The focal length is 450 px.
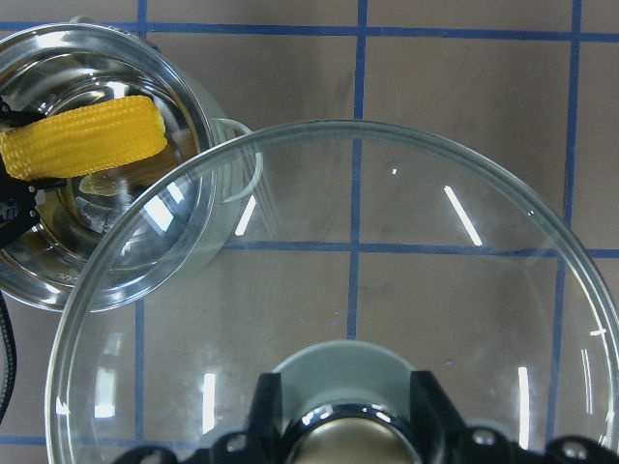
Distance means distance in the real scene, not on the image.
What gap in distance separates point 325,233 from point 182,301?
0.180 m

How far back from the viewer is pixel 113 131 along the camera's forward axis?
0.364 meters

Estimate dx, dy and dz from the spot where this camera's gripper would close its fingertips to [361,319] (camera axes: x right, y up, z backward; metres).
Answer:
(0.041, -0.043, -0.348)

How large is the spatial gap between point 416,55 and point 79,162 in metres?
0.354

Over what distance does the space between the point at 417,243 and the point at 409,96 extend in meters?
0.163

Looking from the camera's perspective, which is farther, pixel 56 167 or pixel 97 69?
pixel 97 69

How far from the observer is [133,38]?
14.33 inches

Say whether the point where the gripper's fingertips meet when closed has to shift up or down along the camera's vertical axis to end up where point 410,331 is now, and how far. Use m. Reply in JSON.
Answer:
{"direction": "down", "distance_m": 0.056}

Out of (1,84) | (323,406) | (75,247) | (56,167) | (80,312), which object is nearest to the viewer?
(323,406)

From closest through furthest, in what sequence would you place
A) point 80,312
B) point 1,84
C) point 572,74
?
point 80,312, point 1,84, point 572,74

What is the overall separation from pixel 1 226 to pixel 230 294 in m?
0.242

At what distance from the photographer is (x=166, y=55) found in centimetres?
49.0

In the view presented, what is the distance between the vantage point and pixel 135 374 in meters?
0.513

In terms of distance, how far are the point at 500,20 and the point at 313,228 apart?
30.5cm

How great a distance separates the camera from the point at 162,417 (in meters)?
0.515

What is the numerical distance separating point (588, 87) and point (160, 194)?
1.605 ft

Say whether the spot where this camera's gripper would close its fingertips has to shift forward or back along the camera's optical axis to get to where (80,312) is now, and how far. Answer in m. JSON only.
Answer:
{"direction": "forward", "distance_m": 0.032}

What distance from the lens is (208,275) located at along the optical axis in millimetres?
505

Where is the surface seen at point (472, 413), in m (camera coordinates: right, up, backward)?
(0.180, -0.212, -0.512)

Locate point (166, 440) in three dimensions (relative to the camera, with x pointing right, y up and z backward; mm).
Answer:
(-172, -245, -516)

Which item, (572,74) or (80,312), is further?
(572,74)

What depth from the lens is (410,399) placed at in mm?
151

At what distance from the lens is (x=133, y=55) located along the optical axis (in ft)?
1.211

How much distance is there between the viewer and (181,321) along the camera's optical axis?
509mm

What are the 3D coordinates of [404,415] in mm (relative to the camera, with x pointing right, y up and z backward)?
(29, -60, -144)

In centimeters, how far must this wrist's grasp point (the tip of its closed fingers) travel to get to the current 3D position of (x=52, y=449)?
12.8

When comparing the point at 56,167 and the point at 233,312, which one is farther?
the point at 233,312
